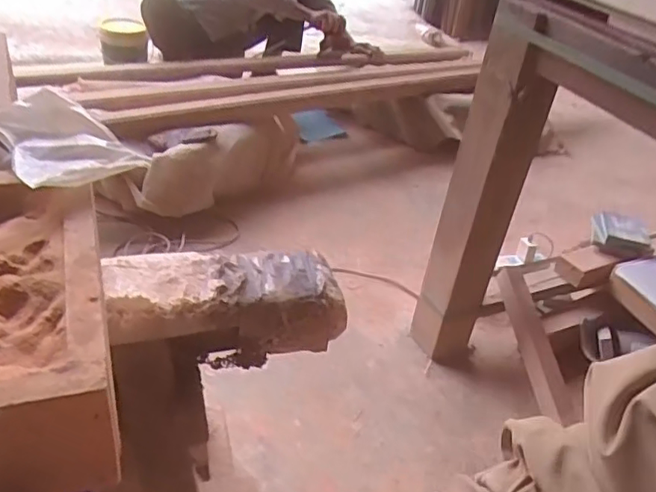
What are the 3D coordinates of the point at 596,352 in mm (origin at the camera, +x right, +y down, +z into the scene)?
(597, 236, 1326)

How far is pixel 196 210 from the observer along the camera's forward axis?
158.8cm

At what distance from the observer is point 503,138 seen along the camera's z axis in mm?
1040

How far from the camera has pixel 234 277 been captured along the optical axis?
0.584m

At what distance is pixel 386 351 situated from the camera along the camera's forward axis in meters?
1.347

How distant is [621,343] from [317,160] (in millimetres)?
1115

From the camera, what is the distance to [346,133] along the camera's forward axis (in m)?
2.226

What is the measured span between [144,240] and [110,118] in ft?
1.150

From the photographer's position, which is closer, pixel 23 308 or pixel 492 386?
pixel 23 308

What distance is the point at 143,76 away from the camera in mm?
1697

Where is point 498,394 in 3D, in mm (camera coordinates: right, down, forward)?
(356, 310, 1242)

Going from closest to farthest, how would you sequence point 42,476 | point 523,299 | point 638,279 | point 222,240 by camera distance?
point 42,476, point 523,299, point 638,279, point 222,240

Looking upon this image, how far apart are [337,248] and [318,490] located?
793 mm

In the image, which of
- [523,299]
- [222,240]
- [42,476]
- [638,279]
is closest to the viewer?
[42,476]

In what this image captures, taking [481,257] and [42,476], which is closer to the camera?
[42,476]

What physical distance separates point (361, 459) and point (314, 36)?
4.612ft

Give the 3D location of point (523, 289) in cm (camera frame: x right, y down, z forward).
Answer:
(41.6, 9.2, 127.2)

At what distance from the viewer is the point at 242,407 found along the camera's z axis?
3.773 feet

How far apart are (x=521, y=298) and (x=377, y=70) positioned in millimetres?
1247

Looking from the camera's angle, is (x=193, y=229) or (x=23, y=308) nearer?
(x=23, y=308)

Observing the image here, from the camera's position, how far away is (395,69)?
88.87 inches

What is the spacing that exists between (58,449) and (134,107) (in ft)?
4.761

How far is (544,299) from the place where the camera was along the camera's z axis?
1.436m
